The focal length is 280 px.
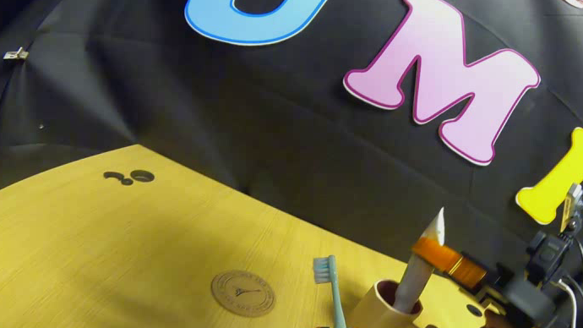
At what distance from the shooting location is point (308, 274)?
1.349 feet

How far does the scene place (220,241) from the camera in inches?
16.40

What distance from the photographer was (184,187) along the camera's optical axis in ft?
1.78

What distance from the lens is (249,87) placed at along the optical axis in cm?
50.0

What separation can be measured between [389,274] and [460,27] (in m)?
0.61

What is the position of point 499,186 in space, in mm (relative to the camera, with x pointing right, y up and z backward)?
(446, -35, -458)

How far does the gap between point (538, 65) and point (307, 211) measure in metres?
0.66

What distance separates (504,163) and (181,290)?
639 millimetres

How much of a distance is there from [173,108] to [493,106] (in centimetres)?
66.6

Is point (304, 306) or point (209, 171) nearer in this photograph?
point (304, 306)

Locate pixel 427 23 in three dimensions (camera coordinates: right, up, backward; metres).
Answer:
(0.231, 0.318, -0.399)

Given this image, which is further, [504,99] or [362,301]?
[504,99]

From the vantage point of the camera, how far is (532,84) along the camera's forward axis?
0.39 metres

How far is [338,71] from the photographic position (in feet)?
1.49

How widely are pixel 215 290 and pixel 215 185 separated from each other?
0.33 m

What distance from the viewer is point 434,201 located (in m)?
0.50

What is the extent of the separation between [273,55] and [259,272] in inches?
16.57

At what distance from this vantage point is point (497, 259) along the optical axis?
1.674 feet

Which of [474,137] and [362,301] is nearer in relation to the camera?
[362,301]

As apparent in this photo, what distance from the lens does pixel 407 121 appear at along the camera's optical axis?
460 millimetres

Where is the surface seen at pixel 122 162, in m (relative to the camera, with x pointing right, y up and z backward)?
(-0.385, 0.024, -0.528)
